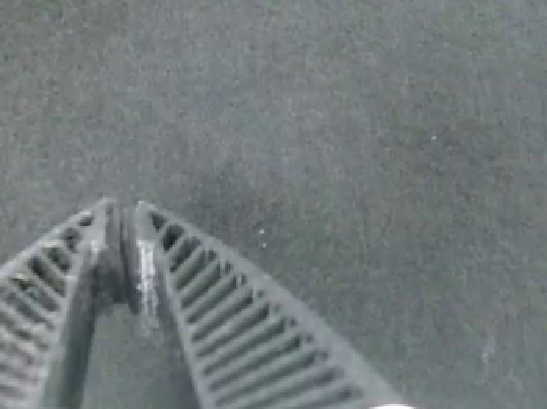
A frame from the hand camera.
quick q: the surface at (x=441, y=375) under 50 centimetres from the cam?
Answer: yes
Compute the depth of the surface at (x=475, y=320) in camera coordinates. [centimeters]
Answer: 19.2 centimetres
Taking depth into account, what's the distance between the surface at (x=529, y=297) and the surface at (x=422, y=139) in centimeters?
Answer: 5.0 centimetres
